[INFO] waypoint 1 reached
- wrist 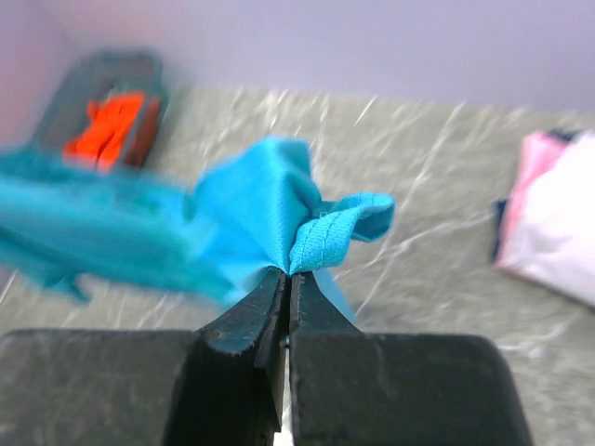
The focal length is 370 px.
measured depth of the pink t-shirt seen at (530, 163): 50.4 cm
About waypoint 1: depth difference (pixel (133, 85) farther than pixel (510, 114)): 23.9 cm
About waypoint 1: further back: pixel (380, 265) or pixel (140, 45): Pixel (140, 45)
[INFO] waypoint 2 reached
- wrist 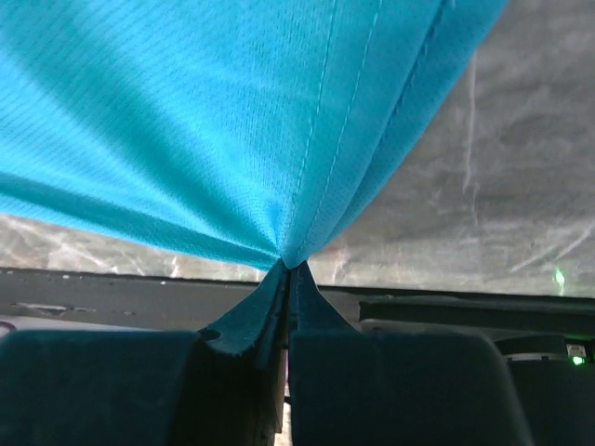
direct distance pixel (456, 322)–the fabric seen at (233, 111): 15.3 cm
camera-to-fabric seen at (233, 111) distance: 9.0 cm
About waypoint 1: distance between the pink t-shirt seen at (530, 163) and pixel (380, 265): 25.3 cm
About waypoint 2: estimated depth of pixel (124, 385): 3.1 cm
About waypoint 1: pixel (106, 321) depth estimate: 63.9 cm
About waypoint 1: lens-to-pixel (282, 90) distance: 73.4 cm
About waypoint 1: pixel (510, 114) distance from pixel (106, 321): 77.3 cm
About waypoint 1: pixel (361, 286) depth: 55.1 cm
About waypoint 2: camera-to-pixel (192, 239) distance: 14.6 cm
